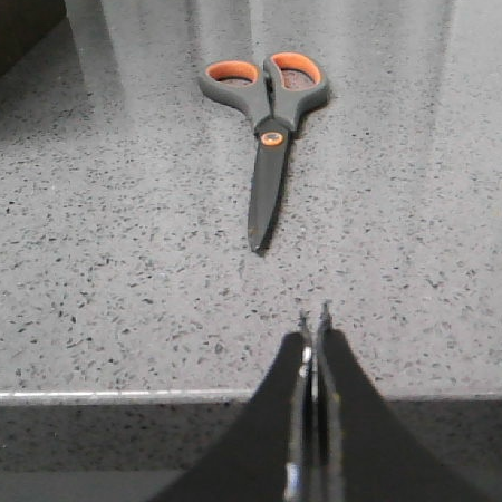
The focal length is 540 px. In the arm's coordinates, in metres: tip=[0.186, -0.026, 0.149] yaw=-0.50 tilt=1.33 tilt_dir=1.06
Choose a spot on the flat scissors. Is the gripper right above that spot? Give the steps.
Flat scissors: at (266, 134)
Where the gripper would land: (316, 489)
Offset right in the image ≈ -0.021 m
Offset up in the image ≈ 0.178 m
Image right, in the arm's axes = (cos(yaw), sin(yaw)) = (cos(-0.50), sin(-0.50)) = (0.878, -0.479)
Image up, in the arm's axes = (-sin(yaw), cos(yaw)) = (0.479, 0.878)
Move = offset right · image right + offset up · image up = -0.021 · (0.878, -0.479) + 0.178 · (0.479, 0.878) = (0.067, 0.166) m
New position = tip + move = (0.186, -0.026) + (0.067, 0.166) = (0.253, 0.140) m
Distance to move = √(0.067² + 0.166²) = 0.179 m
Lined up (within 0.02 m)? 0.179 ≥ 0.02, so no
